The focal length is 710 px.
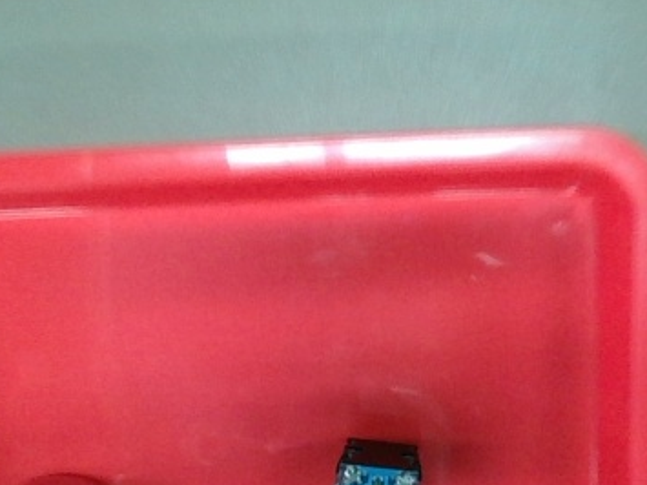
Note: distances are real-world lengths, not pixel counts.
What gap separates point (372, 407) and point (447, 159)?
115mm

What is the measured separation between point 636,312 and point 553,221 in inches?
2.01

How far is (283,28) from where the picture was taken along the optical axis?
0.295 m

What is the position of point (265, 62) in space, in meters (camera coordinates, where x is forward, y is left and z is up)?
(0.297, 0.022, 0.072)

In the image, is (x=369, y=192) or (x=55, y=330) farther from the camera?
(x=55, y=330)

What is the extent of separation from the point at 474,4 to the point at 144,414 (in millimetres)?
224

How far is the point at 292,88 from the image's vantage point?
297mm

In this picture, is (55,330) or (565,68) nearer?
(565,68)

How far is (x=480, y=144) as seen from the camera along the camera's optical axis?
0.265 meters

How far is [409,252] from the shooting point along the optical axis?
29.7cm

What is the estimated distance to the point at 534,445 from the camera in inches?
11.83

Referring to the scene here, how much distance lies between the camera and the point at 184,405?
12.48 inches

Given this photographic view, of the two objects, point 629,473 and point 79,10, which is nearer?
point 629,473

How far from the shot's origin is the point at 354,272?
11.85 inches

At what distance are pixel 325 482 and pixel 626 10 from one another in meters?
0.238

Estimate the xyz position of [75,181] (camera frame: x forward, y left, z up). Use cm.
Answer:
(27.8, 9.1, 2.2)

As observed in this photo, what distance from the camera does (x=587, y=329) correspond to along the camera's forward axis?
11.50 inches

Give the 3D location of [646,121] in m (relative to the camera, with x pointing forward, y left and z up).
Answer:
(0.280, -0.133, 0.050)

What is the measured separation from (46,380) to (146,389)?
0.144 feet

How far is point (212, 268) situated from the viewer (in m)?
0.308

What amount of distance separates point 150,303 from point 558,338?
176 millimetres
